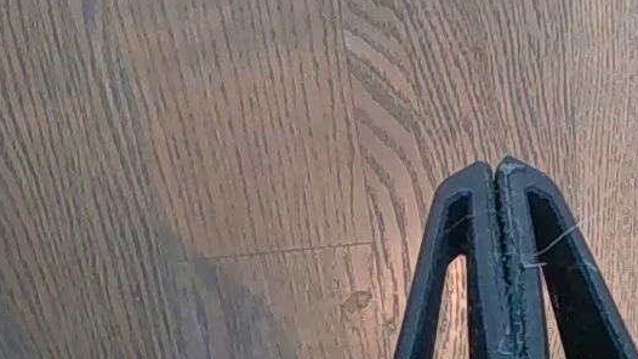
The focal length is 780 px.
The distance between the lens and the surface at (135, 119) is forty-seven centimetres.
From the lens, the surface at (616, 77) is about forty-two centimetres away.
From the lens, the surface at (291, 335) is about fifty-one centimetres away.
Taking depth into account, the surface at (616, 77) and the surface at (349, 237) are eighteen centimetres apart.
The actual distance between the surface at (87, 186) and the surface at (284, 358) is close to sixteen centimetres.
The distance between the camera and the surface at (200, 268) comes out to fifty centimetres.
